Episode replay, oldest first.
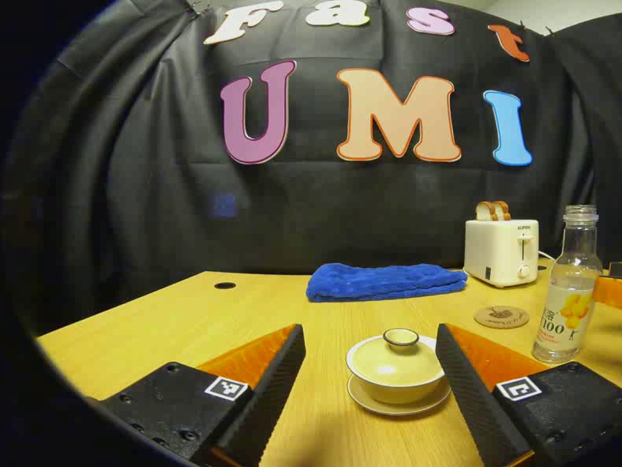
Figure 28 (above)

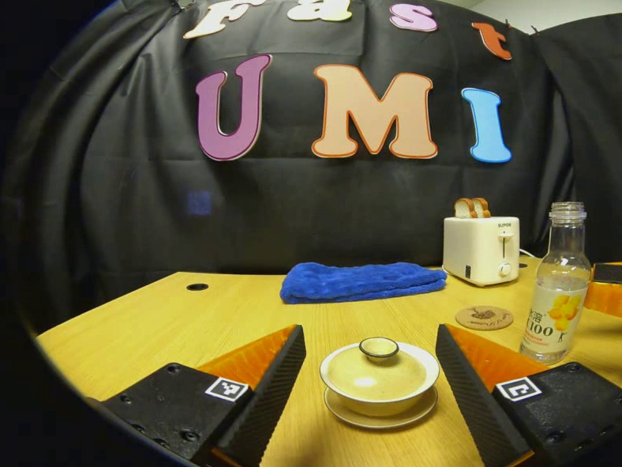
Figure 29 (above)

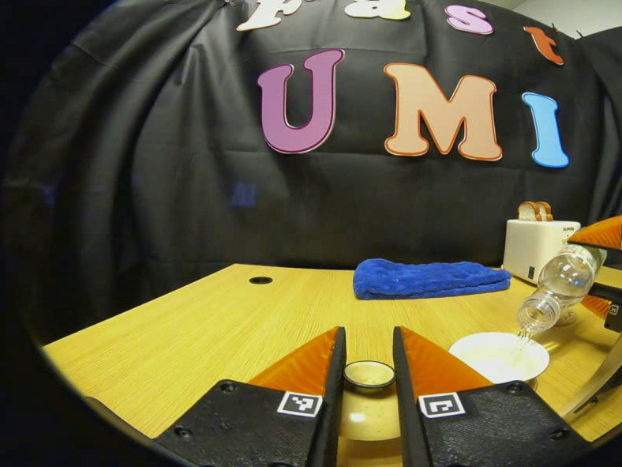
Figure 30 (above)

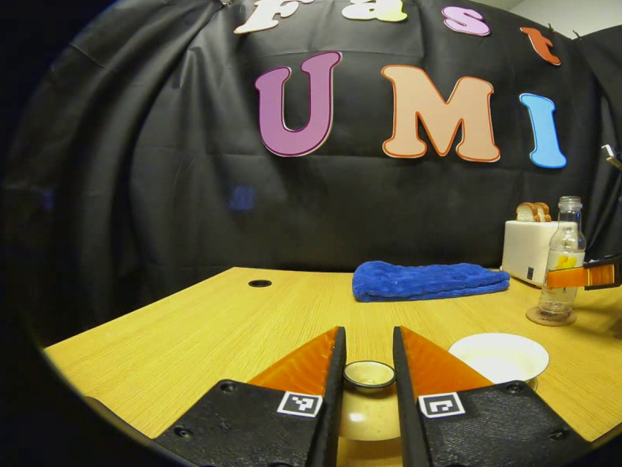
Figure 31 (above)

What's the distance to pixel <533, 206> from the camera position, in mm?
~413 millimetres

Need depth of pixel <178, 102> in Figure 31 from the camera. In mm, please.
~577 millimetres

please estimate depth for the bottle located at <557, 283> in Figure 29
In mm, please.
~133 millimetres

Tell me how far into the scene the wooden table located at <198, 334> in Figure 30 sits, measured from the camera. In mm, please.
~289 millimetres

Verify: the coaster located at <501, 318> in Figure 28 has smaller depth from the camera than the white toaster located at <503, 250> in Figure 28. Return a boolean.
true

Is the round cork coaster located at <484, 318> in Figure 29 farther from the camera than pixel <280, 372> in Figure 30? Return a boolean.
true

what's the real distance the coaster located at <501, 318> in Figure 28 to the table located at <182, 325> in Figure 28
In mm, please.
~482 millimetres

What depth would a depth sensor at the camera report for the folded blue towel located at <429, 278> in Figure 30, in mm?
~476 millimetres

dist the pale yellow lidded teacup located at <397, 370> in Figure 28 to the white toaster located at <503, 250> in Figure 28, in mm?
~416 millimetres

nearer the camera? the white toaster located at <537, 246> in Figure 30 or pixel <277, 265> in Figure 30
the white toaster located at <537, 246> in Figure 30

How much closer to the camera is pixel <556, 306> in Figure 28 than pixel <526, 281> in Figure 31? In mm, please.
259 millimetres

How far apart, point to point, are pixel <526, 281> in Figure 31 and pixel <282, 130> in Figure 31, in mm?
~732 millimetres

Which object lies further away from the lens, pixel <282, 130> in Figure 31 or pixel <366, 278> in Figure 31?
pixel <282, 130> in Figure 31

